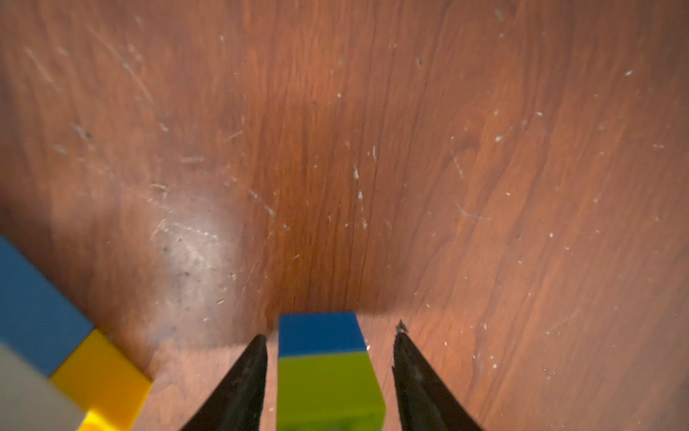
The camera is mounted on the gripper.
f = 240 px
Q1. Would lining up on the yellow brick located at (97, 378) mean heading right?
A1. No

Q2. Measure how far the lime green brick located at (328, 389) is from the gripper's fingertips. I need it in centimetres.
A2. That's about 2.4 cm.

